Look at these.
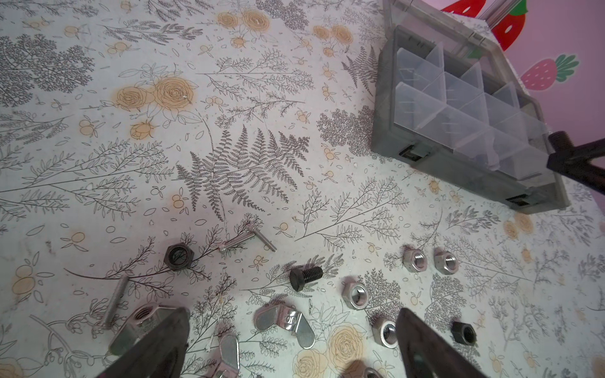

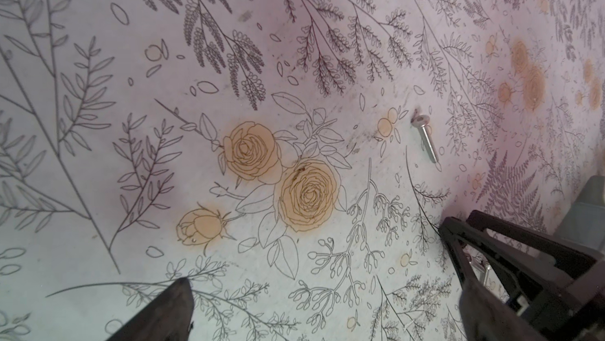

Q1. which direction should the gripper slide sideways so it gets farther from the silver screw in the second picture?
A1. left

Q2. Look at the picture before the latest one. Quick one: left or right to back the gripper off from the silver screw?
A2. right

